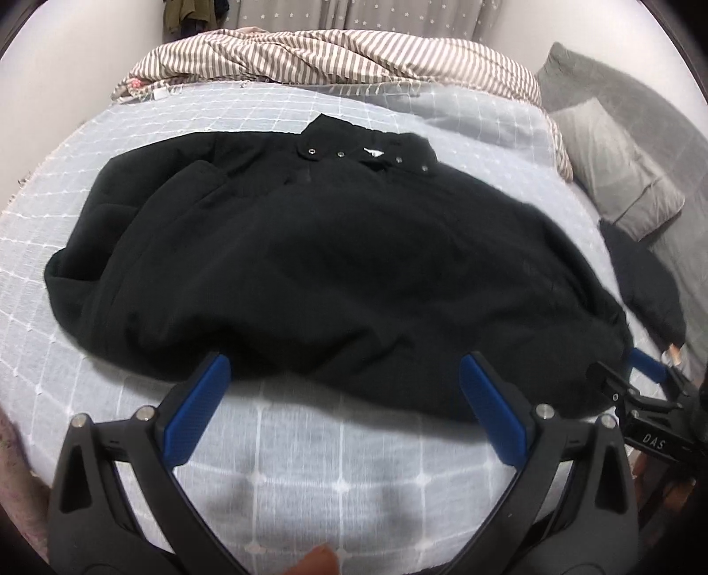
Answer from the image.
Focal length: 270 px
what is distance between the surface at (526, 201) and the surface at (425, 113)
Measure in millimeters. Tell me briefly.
About 404 millimetres.
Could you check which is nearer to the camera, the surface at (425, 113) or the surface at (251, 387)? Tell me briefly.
The surface at (251, 387) is closer.
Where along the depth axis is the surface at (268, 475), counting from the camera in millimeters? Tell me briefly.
The surface at (268, 475) sits about 162 millimetres away.
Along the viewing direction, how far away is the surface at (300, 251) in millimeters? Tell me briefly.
It's 171 millimetres away.
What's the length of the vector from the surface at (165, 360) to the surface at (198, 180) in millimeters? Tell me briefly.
Roughly 154 millimetres.
